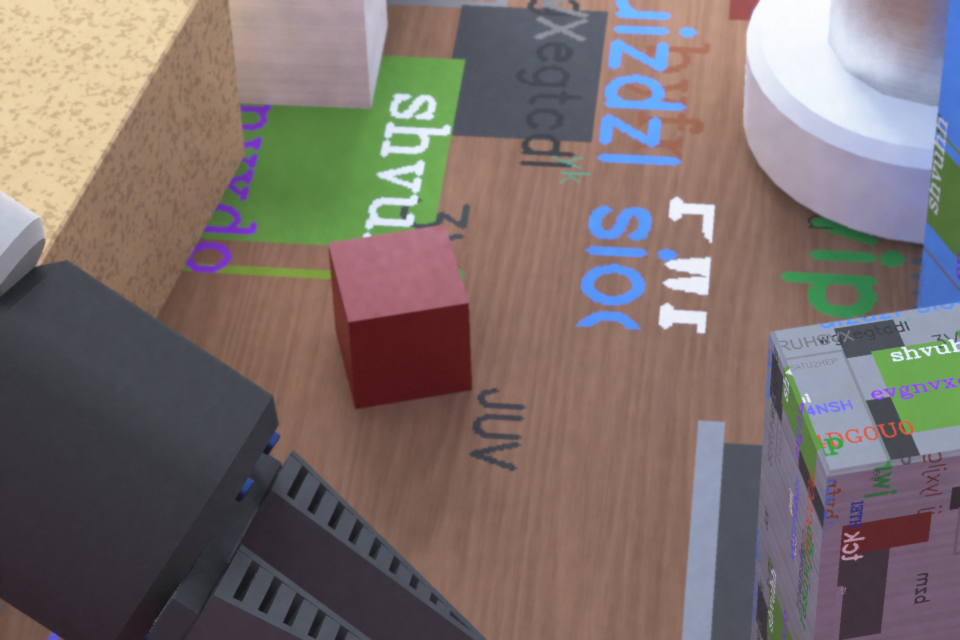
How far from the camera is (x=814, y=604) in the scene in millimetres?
525

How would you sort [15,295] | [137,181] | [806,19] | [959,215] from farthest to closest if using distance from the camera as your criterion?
1. [806,19]
2. [137,181]
3. [959,215]
4. [15,295]

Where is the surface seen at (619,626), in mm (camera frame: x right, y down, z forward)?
(35, 76, 705)

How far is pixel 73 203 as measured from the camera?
0.716 metres

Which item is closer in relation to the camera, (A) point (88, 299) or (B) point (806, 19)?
(A) point (88, 299)

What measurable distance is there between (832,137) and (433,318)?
0.424ft

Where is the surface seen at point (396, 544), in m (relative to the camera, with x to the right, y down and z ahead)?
(-0.021, 0.057, 0.727)

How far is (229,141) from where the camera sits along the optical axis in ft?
2.708

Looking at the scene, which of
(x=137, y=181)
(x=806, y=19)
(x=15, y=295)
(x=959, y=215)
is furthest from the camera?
(x=806, y=19)

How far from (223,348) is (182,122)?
0.063 m

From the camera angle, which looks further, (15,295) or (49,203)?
(49,203)

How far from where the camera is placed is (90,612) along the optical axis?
0.527 m

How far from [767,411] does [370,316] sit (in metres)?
0.220

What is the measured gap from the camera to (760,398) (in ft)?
2.500

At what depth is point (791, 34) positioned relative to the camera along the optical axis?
2.695ft

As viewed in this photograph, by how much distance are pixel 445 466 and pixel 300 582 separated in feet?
0.533

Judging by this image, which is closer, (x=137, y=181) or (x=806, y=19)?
(x=137, y=181)

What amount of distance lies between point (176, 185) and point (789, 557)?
29.7 centimetres

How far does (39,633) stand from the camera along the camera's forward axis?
708 millimetres

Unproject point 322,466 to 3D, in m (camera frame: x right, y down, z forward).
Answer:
(-0.041, 0.039, 0.748)

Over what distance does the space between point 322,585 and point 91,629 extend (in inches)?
2.77

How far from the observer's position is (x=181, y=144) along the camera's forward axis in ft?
2.577

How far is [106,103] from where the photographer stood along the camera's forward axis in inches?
29.33
